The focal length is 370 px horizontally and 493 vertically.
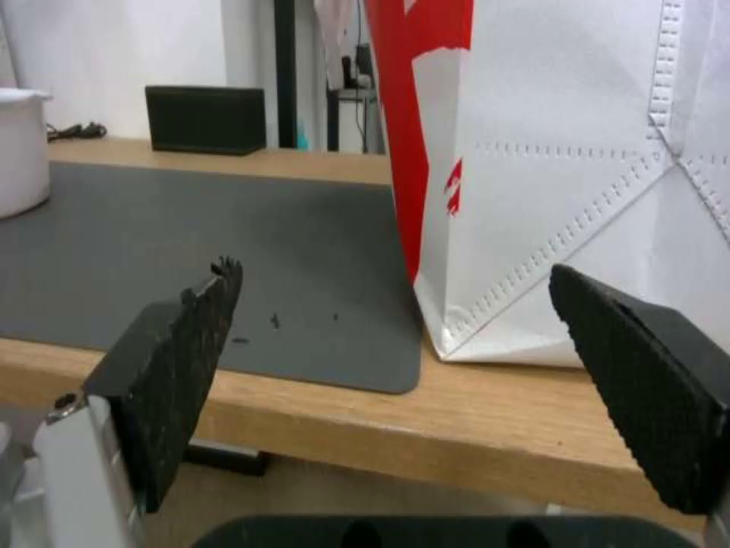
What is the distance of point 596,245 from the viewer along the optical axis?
0.761 feet

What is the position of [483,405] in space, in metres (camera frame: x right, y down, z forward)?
(0.084, 0.069, 0.255)

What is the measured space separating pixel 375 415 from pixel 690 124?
0.742ft

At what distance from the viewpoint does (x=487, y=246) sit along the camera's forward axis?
241 millimetres

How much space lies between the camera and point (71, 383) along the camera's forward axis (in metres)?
0.271

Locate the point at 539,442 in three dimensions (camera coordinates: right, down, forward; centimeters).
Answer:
(11.3, 8.1, 23.4)

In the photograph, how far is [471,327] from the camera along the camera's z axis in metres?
0.258

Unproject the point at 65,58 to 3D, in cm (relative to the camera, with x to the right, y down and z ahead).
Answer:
(-71.5, -38.7, 88.0)

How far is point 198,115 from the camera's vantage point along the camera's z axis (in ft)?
2.769

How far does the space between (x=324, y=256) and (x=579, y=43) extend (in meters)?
0.288

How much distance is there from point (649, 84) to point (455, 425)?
188 mm

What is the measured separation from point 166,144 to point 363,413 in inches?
33.28

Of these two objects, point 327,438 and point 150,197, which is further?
point 150,197

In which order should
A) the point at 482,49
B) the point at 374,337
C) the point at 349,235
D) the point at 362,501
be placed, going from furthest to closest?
the point at 362,501 → the point at 349,235 → the point at 374,337 → the point at 482,49

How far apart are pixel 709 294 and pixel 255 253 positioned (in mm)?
391

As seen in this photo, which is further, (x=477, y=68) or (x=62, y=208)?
(x=62, y=208)

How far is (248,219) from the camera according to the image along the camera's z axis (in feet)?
1.658

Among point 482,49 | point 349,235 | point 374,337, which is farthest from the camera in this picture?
point 349,235

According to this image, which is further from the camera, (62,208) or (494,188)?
(62,208)

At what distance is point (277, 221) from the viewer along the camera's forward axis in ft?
1.660

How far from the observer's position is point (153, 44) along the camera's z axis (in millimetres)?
835

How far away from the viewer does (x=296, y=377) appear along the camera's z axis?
0.866ft

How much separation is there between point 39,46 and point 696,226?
124.5 centimetres
